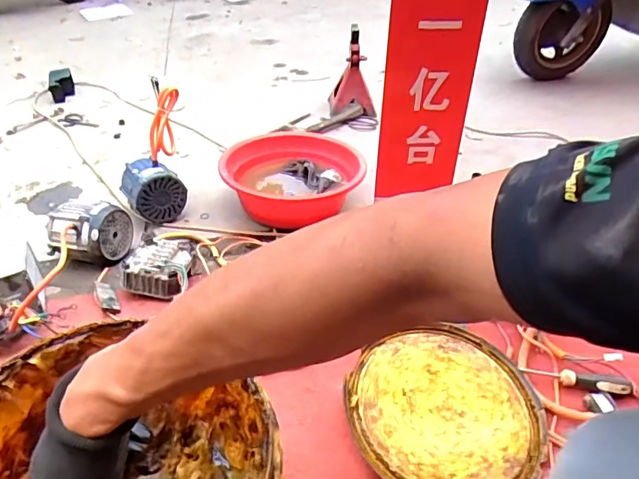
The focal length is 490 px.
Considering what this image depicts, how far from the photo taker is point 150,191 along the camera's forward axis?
1.245 metres

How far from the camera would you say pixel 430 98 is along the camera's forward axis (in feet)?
3.194

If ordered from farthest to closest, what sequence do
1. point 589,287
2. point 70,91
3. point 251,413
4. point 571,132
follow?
point 70,91, point 571,132, point 251,413, point 589,287

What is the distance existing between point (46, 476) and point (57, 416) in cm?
5.5

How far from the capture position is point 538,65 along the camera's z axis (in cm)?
186.9

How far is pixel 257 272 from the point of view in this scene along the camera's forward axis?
28.4 centimetres

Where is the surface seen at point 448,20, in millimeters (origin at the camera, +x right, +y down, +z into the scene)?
(229, -391, 891)

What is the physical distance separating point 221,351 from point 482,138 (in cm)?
151.7

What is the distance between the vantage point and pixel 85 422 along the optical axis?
12.89 inches

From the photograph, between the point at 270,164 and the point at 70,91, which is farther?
the point at 70,91

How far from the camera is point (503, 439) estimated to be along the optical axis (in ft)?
2.389

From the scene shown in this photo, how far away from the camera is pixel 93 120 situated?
192.9 centimetres

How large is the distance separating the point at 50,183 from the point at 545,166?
5.298ft

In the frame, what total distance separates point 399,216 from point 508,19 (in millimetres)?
2564

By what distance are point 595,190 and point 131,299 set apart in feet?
3.094

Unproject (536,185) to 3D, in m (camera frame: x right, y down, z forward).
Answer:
(0.097, -0.024, 0.227)

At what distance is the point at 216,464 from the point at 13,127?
180.9 centimetres

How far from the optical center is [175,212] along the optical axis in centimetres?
129.5

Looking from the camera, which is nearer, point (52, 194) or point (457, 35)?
point (457, 35)

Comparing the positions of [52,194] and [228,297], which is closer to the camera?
[228,297]

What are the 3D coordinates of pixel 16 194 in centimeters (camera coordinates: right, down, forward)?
(-91.7, -13.6, 145.2)

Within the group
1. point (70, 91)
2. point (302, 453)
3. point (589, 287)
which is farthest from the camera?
point (70, 91)

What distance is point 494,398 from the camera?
77.2 cm
